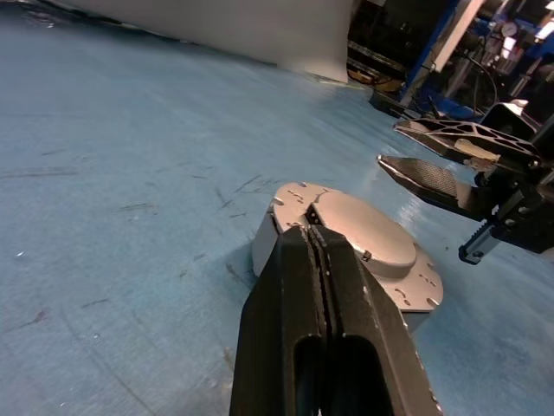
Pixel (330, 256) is 0.074 m above the table.
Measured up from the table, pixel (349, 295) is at 0.075 m.
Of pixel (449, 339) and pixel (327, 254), pixel (327, 254) is higher.
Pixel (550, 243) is 0.069 m above the table.
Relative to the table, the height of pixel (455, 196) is 0.064 m.
